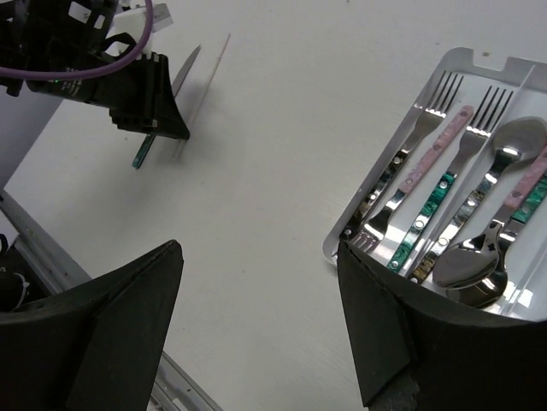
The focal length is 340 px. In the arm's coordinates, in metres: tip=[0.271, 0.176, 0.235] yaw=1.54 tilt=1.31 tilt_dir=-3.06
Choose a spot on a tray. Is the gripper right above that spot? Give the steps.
Tray: at (523, 300)
Spot straight below the gripper: (351, 305)
Gap right in the image ≈ 0.146 m
Gap up in the image ≈ -0.003 m
Image right, in the arm's axes = (cos(yaw), sin(yaw)) = (cos(1.54), sin(1.54)) = (0.031, 1.000)
Image up, in the arm's axes = (-sin(yaw), cos(yaw)) = (-1.000, 0.031)
Move = gap right × image right + gap up × image up = 0.146 × (0.031, 1.000) + (-0.003) × (-1.000, 0.031) = (0.008, 0.146) m
Target = tip + move = (0.271, 0.176) + (0.008, 0.146) = (0.279, 0.322) m
Length of the move = √(0.008² + 0.146²) = 0.146 m
Lined up (within 0.02 m)? 0.146 ≥ 0.02, so no
